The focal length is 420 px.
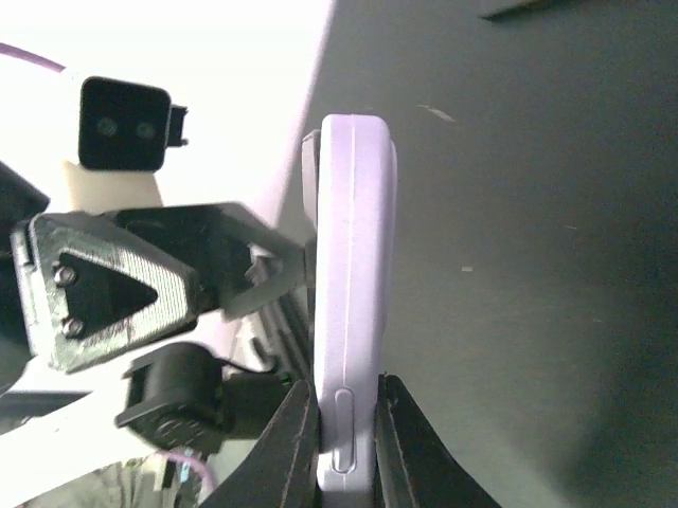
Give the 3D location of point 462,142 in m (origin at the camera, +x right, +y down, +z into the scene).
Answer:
(0.075, -0.066, 0.242)

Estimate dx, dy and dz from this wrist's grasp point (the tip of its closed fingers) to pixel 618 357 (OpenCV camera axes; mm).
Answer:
(97, 3, 49)

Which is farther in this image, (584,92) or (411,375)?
(411,375)

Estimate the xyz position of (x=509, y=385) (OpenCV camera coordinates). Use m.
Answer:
(0.079, 0.059, 0.186)

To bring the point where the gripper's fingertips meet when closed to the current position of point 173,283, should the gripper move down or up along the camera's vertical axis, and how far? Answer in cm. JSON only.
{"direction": "up", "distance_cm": 2.4}

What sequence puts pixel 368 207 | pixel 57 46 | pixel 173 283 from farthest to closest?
pixel 57 46, pixel 173 283, pixel 368 207

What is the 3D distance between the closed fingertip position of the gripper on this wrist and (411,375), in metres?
0.168

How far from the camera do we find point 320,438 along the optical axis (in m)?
0.077

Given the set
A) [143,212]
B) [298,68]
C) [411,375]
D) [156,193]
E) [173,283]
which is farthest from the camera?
[298,68]

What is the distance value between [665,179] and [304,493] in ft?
0.505

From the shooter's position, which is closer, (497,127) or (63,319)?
(63,319)

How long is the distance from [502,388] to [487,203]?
0.092 metres

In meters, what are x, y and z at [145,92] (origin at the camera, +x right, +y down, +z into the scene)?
(-0.090, -0.078, 0.196)

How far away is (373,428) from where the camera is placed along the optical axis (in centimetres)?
7.7

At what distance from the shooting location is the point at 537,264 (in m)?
0.182

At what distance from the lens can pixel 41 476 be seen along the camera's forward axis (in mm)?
347

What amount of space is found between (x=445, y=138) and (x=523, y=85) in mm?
60

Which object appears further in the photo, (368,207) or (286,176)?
(286,176)

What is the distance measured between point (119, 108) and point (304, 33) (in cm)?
48.1

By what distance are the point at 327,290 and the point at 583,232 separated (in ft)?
0.446

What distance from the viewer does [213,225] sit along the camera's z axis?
222 mm

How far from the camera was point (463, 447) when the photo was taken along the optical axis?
0.674 feet

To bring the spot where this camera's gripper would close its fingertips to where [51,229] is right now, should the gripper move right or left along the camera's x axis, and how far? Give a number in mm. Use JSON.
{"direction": "left", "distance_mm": 112}

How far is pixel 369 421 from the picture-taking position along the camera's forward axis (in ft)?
0.252

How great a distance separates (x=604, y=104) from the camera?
16.4 cm

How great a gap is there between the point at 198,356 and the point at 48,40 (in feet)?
1.450

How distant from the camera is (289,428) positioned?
6.8 cm
